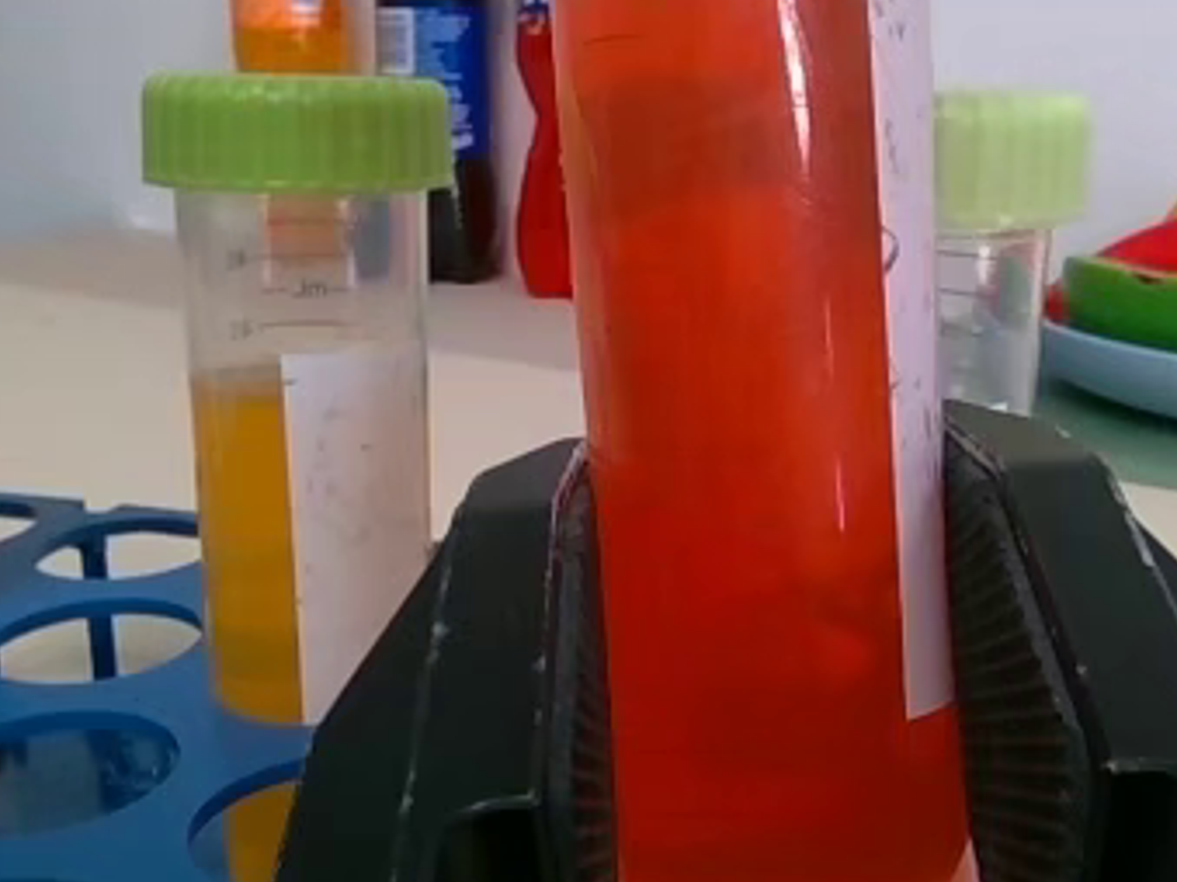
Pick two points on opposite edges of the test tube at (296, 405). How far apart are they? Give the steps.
Real size ≈ 7.9 cm
Edge pixels: (296, 78), (296, 724)
Apparent size = 724 - 78 = 646 px
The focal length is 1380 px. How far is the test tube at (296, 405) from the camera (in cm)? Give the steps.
Depth = focal length * real size / apparent size = 1380 * 7.9 / 646 = 16.9 cm
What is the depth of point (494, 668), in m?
0.073
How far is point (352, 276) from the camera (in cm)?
16.2
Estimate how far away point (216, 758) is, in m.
0.163
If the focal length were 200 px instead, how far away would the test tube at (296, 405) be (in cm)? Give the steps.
Depth = focal length * real size / apparent size = 200 * 7.9 / 646 = 2.4 cm
